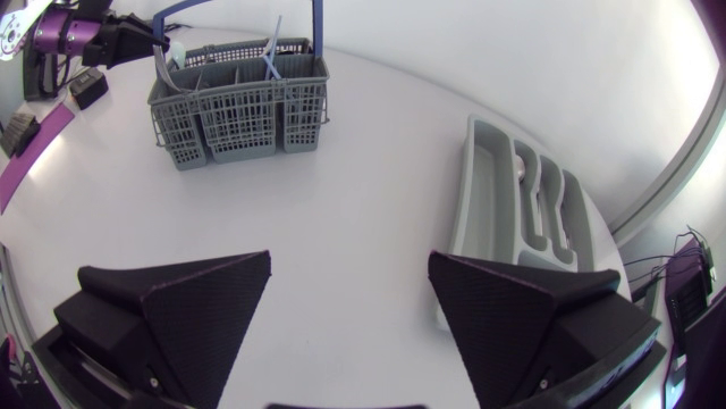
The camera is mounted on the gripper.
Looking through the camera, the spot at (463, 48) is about fifty centimetres away.
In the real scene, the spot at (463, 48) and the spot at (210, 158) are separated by fifty-seven centimetres, point to point.
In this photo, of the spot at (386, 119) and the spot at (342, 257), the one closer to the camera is the spot at (342, 257).
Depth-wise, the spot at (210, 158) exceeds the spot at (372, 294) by seven centimetres.
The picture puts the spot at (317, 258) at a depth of twenty-seven centimetres.
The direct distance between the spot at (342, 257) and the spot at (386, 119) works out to twenty-seven centimetres.
